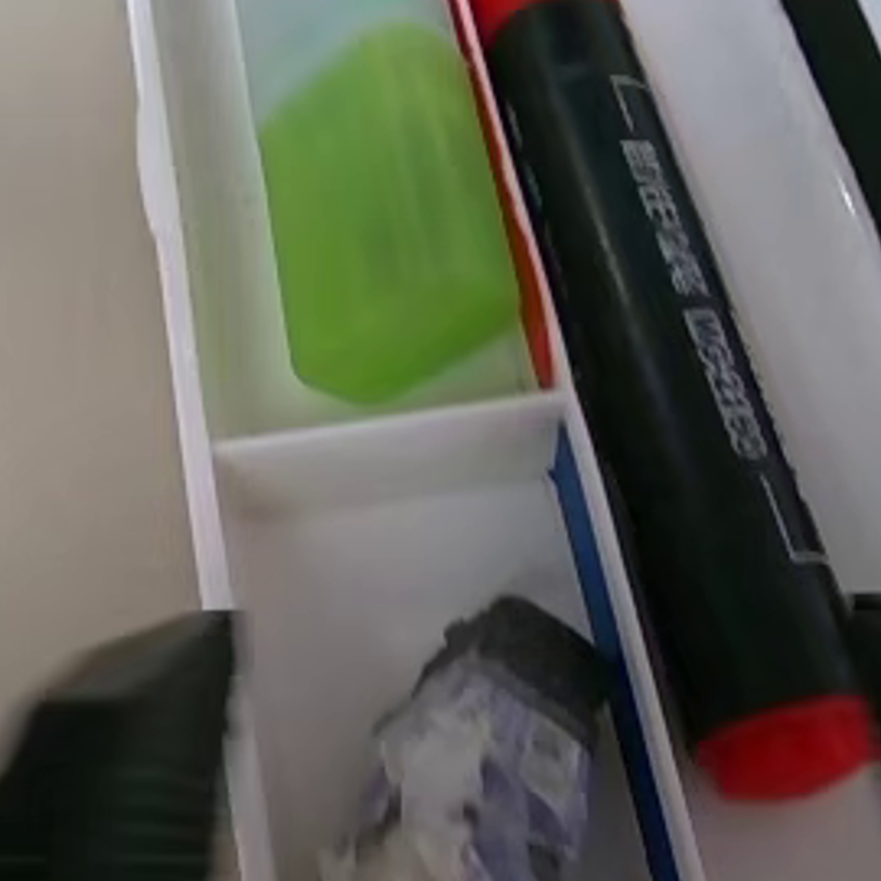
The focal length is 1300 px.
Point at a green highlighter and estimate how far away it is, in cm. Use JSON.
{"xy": [393, 269], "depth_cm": 13.0}
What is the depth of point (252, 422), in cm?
13.8
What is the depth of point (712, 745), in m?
0.115
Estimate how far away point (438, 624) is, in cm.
13.6
